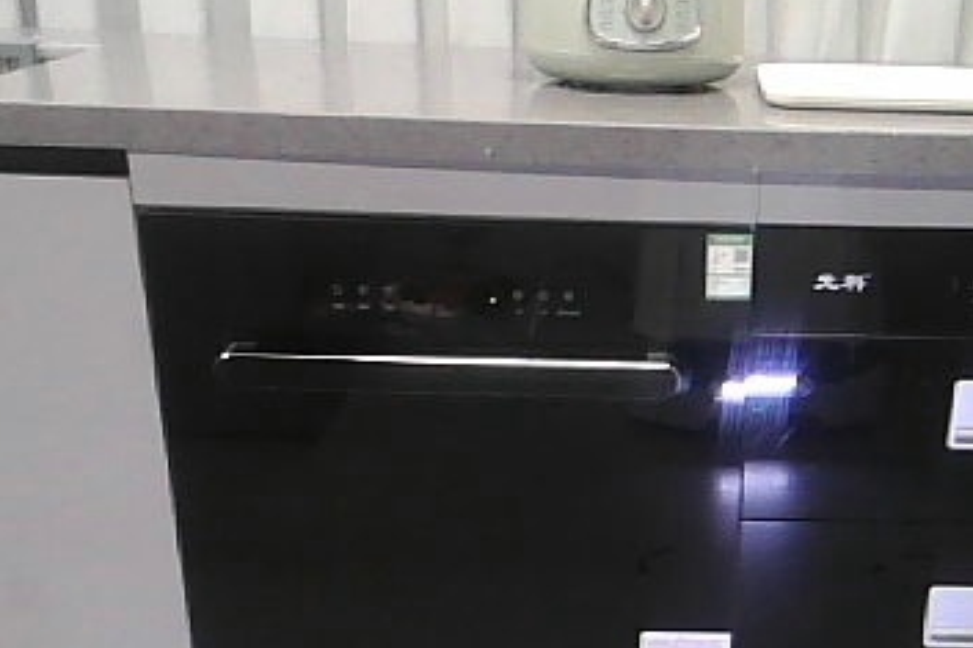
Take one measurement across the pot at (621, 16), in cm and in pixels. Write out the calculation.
Physical size: about 23.5 cm
Edges: (522, 16), (742, 16)
Size in pixels = 742 - 522 = 220 px
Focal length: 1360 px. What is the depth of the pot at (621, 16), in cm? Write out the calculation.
Depth = focal length * physical size / size in pixels = 1360 * 23.5 / 220 = 145.3 cm
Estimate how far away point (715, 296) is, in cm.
133.7
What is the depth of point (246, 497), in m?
1.409
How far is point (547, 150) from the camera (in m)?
1.266
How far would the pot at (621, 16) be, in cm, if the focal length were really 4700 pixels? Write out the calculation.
Depth = focal length * physical size / size in pixels = 4700 * 23.5 / 220 = 502.0 cm
